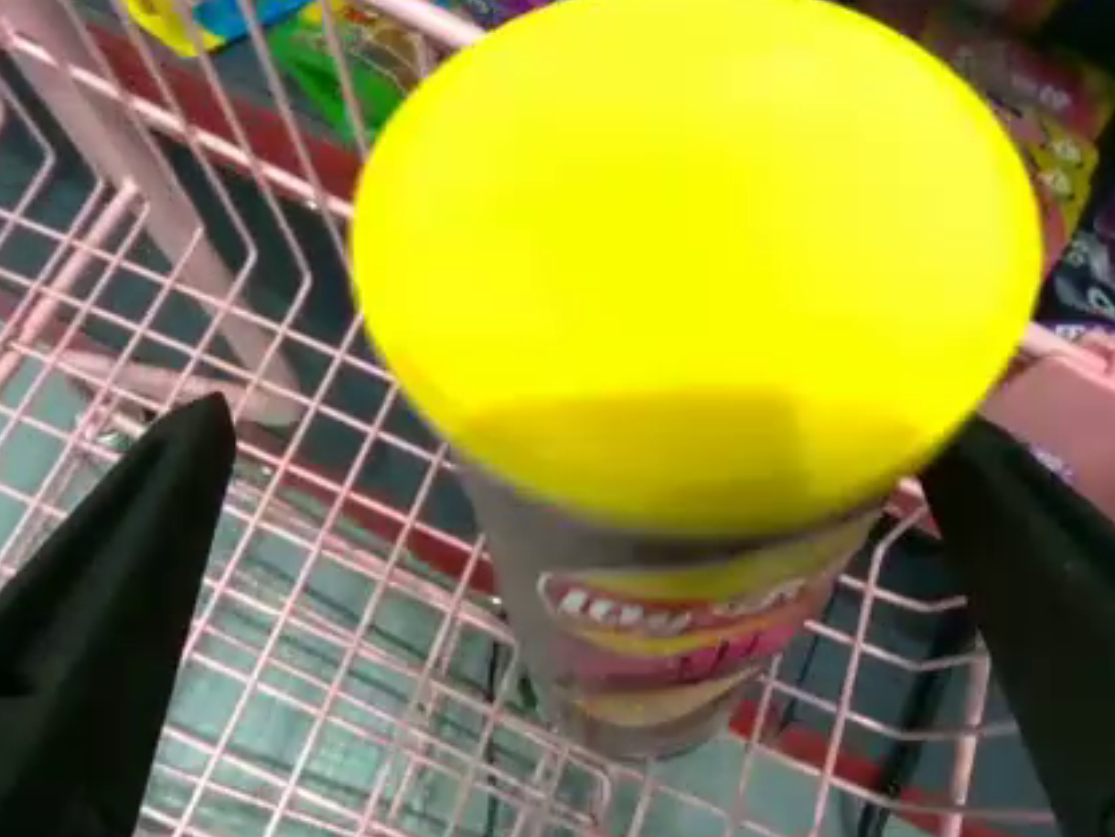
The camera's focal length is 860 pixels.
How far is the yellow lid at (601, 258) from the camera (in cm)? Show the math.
Actual size ~ 7.1 cm
Endpoints: (352, 258), (1041, 258)
Apparent size = 1041 - 352 = 689 px
Distance = focal length * actual size / apparent size = 860 * 7.1 / 689 = 8.9 cm
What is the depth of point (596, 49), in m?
0.097
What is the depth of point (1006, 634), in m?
0.106
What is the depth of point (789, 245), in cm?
8.6
